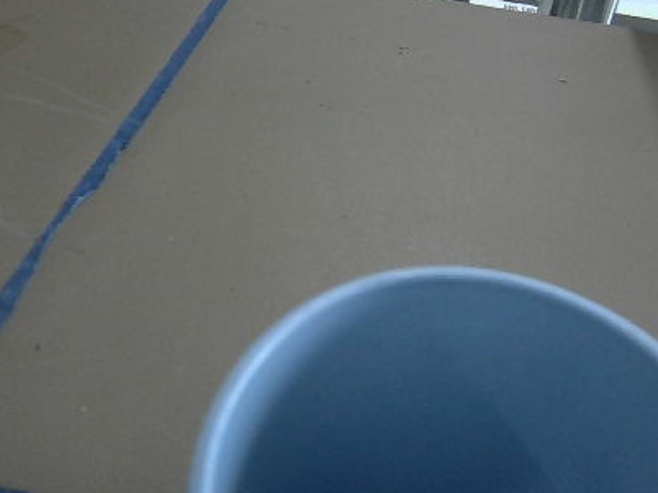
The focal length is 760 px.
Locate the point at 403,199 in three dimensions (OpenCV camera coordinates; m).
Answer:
(0.035, -0.023, 0.357)

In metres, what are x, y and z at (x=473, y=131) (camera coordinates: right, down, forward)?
(0.078, -0.062, 0.403)

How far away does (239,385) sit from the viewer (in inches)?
5.59

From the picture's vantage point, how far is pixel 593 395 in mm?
156

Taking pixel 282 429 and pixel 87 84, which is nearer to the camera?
pixel 282 429

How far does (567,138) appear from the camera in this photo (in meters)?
0.41

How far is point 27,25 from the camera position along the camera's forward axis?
1.474ft

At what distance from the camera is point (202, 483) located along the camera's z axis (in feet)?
0.43

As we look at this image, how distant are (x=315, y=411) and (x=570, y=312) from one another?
0.06 m

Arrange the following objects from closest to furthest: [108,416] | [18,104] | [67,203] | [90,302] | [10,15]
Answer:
[108,416] < [90,302] < [67,203] < [18,104] < [10,15]

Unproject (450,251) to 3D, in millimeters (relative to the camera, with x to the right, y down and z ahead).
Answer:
(54, 2, 333)

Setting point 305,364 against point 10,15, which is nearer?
point 305,364

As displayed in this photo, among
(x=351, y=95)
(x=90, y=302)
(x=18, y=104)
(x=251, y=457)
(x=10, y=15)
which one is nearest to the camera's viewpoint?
(x=251, y=457)

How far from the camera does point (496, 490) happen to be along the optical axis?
0.18 m

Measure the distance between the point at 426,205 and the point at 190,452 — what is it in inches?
6.34

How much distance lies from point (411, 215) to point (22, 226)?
16.9 cm

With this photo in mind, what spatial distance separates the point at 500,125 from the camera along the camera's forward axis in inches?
16.11

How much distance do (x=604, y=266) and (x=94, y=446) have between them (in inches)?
8.73

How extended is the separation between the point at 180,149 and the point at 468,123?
154 mm

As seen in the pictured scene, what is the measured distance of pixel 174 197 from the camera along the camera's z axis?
13.65 inches

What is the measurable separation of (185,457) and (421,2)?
0.37 metres

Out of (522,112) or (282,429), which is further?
(522,112)

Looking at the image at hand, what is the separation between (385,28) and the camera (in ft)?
1.58
